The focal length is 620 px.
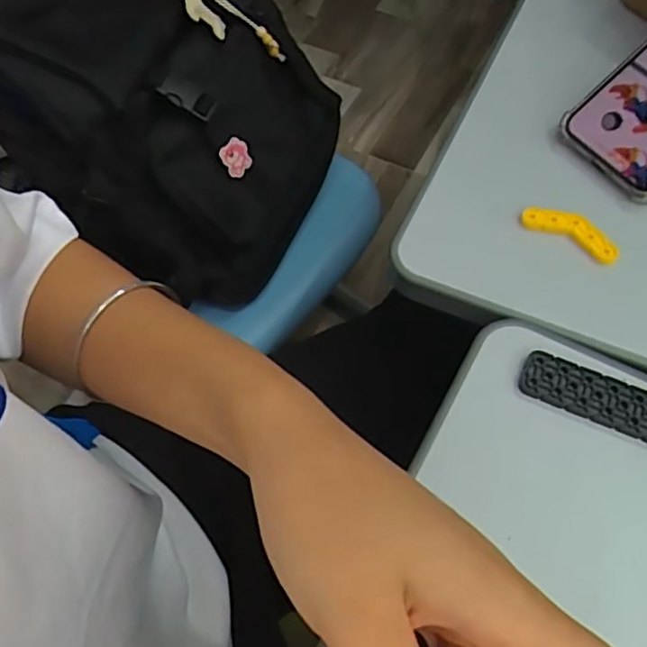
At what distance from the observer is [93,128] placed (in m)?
0.510

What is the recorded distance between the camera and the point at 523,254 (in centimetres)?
69.4

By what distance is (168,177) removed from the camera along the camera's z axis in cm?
56.4

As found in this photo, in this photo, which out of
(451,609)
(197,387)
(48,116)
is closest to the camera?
(451,609)

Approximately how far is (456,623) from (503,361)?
176 mm

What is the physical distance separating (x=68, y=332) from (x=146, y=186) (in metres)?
0.298

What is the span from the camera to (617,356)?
330mm

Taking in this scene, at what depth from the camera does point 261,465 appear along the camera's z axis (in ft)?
0.630

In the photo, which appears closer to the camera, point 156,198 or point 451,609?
point 451,609

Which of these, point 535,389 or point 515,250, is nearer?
point 535,389

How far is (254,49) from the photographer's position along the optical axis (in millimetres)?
619

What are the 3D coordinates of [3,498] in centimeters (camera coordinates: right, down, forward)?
(-9.4, 5.2, 18.2)

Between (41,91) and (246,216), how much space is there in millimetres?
211

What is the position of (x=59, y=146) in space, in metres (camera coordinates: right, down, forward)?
(-0.220, -0.147, 0.513)

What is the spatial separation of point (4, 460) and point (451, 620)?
0.458ft

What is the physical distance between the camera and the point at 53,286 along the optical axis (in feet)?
0.961

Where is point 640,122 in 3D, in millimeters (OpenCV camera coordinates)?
(203, -129, 395)

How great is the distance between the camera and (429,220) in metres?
0.687

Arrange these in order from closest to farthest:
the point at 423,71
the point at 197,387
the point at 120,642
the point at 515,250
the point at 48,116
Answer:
1. the point at 197,387
2. the point at 120,642
3. the point at 48,116
4. the point at 515,250
5. the point at 423,71

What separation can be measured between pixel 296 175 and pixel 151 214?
0.167m

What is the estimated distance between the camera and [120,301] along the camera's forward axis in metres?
0.282

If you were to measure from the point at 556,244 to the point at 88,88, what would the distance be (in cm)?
50.1

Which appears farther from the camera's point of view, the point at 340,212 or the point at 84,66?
the point at 340,212
